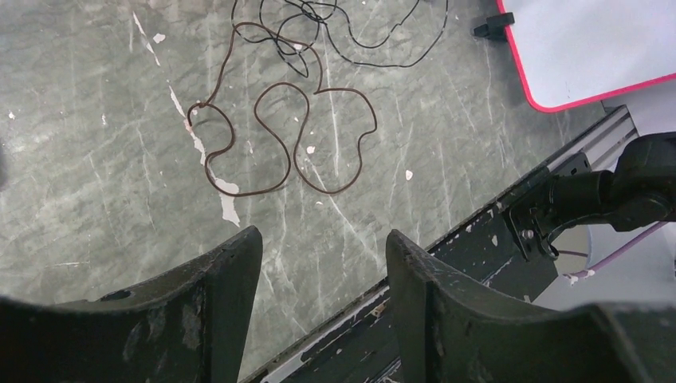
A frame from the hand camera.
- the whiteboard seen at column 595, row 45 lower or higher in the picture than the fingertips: higher
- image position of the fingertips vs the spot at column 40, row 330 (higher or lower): higher
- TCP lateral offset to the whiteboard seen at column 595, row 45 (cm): right: 28.8
